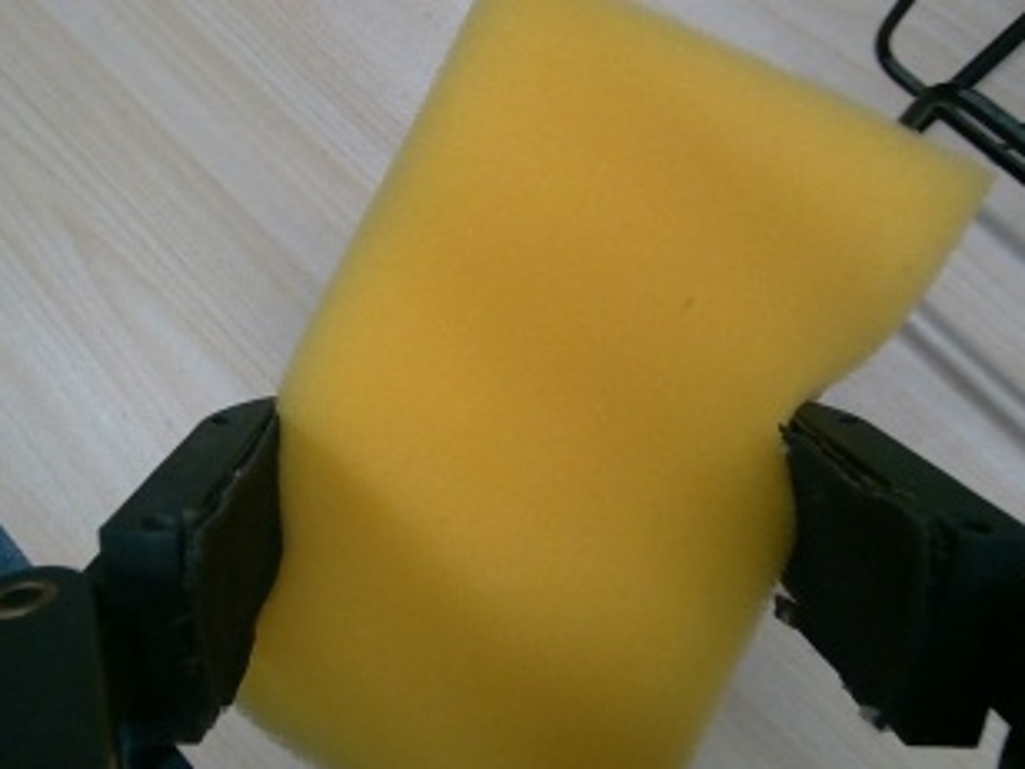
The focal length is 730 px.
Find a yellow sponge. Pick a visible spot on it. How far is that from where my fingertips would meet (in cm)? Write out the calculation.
Where the fingertips would meet: at (515, 441), depth ≈ 11.2 cm
Yellow sponge: at (657, 234), depth ≈ 8.9 cm
Forward = object depth - fingertip depth = 8.9 - 11.2 = -2.3 cm
Right of the fingertips ≈ 1.6 cm
Down from the fingertips ≈ -2.7 cm
Distance = √(forward² + right² + down²) = √((-2.3)² + 1.6² + (-2.7)²) = 3.9 cm
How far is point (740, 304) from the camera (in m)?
0.089
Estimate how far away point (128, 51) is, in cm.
21.8
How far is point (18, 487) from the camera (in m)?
0.196
